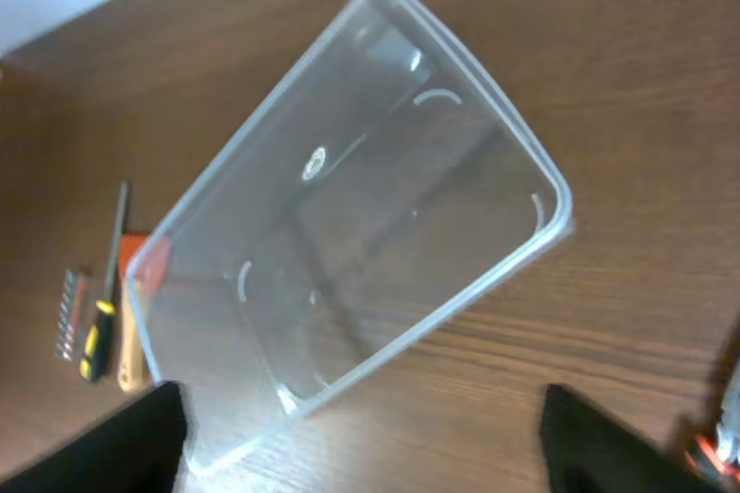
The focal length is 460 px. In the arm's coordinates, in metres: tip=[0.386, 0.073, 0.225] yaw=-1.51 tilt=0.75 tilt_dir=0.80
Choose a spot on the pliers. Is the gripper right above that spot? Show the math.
Pliers: pixel (728, 458)
Spot straight below the gripper: (559, 326)
Error right in the picture: about 0.080 m
Error up in the picture: about -0.062 m
Picture right, in the arm's axes = (cos(yaw), sin(yaw)) = (cos(-1.51), sin(-1.51)) = (0.061, -0.998)
Picture up, in the arm's axes = (-sin(yaw), cos(yaw)) = (0.998, 0.061)
Move = error right * picture right + error up * picture up = 0.080 * (0.061, -0.998) + (-0.062) * (0.998, 0.061) = (-0.057, -0.084) m
Goal = tip + move = (0.386, 0.073) + (-0.057, -0.084) = (0.329, -0.011) m
Distance to move = sqrt((-0.057)^2 + (-0.084)^2) = 0.102 m
Lined up (within 0.02 m)? 0.102 >= 0.02, so no
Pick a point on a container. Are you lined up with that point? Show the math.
Container: pixel (377, 197)
Spot straight below the gripper: (559, 326)
Error right in the picture: about -0.135 m
Error up in the picture: about 0.096 m
Picture right, in the arm's axes = (cos(yaw), sin(yaw)) = (cos(-1.51), sin(-1.51)) = (0.061, -0.998)
Picture up, in the arm's axes = (-sin(yaw), cos(yaw)) = (0.998, 0.061)
Move = error right * picture right + error up * picture up = -0.135 * (0.061, -0.998) + 0.096 * (0.998, 0.061) = (0.088, 0.141) m
Goal = tip + move = (0.386, 0.073) + (0.088, 0.141) = (0.474, 0.214) m
Distance to move = sqrt(0.088^2 + 0.141^2) = 0.166 m
Lined up (within 0.02 m)? 0.166 >= 0.02, so no
